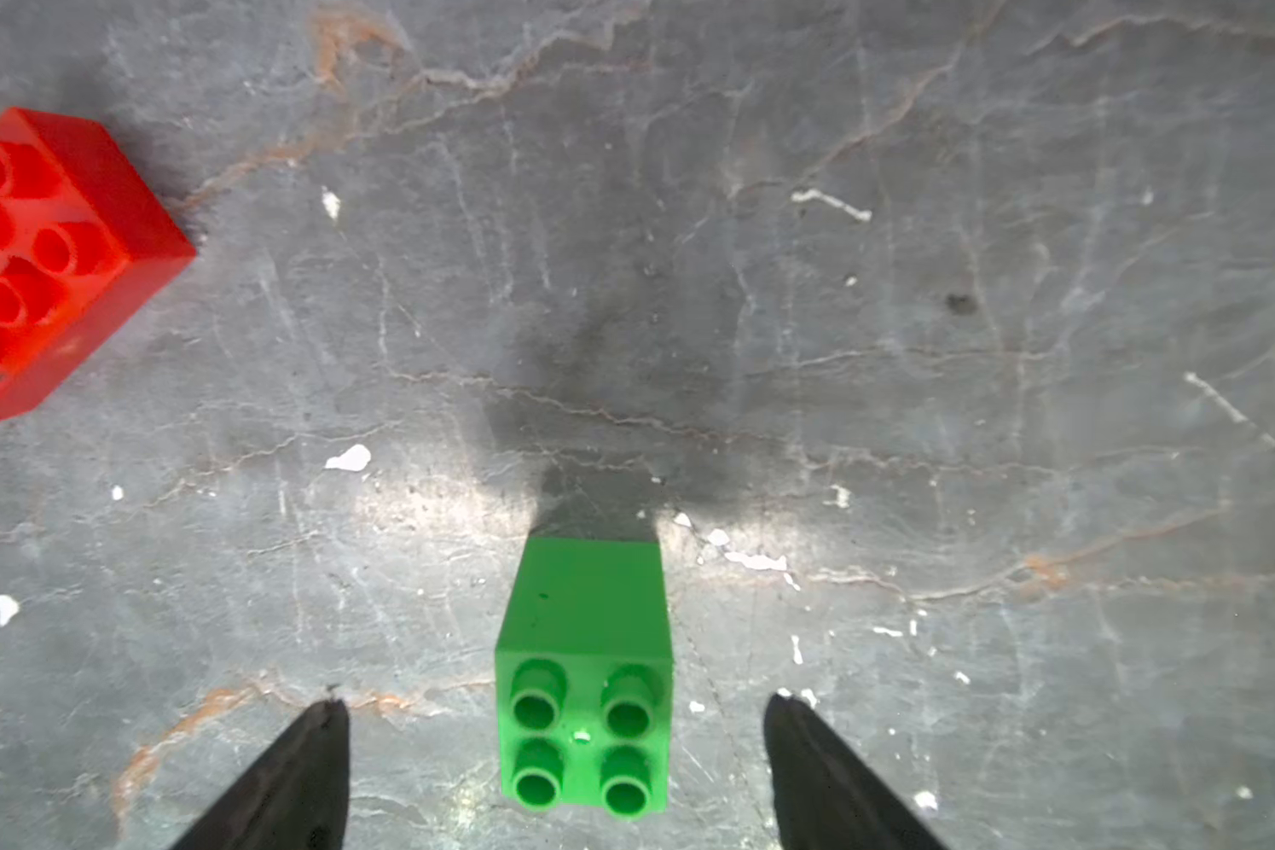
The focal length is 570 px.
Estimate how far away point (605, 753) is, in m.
0.104
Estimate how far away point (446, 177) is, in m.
0.117
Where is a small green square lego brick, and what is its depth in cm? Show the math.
Location: (583, 690)
Opposite edges: (496, 673), (673, 681)
Size in pixels = √((673 - 496)² + (681 - 673)²) = 177 px
Actual size ≈ 3.1 cm
Distance = focal length × actual size / size in pixels = 570 × 3.1 / 177 = 10.0 cm
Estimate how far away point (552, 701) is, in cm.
9.8
